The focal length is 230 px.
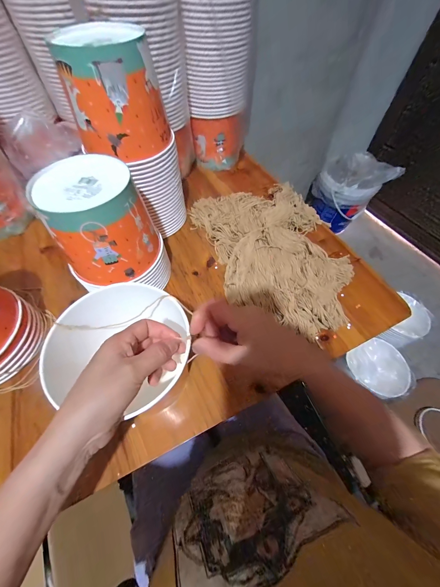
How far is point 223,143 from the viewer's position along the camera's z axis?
62.3 cm

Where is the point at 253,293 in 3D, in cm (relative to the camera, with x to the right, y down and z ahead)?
(6.3, 0.0, 43.2)

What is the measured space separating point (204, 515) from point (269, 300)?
0.307 m

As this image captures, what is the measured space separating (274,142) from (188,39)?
103.2cm

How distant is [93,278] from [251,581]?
1.265 feet

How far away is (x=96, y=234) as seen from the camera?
0.999ft

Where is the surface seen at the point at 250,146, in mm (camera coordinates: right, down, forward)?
(188, -920, 1435)

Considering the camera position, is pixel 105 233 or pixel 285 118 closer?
pixel 105 233

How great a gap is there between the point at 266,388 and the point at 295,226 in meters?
0.356

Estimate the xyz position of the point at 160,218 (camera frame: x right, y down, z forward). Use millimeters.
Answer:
(-125, -159, 486)

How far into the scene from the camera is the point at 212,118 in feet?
1.908

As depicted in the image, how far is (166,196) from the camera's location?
468 millimetres

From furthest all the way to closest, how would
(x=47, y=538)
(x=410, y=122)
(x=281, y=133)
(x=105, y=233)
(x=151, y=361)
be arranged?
(x=281, y=133) → (x=410, y=122) → (x=47, y=538) → (x=105, y=233) → (x=151, y=361)

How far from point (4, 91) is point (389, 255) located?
195.4cm

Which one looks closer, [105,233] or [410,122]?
[105,233]

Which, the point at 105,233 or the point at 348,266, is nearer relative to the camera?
the point at 105,233

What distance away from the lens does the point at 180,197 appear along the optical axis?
1.728 ft

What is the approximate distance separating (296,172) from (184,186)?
1.022 m

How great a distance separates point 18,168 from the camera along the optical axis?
505 mm

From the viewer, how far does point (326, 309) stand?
0.396m

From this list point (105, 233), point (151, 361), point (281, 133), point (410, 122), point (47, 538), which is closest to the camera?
point (151, 361)

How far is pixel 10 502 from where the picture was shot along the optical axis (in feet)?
0.528

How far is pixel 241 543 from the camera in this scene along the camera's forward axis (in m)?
0.221
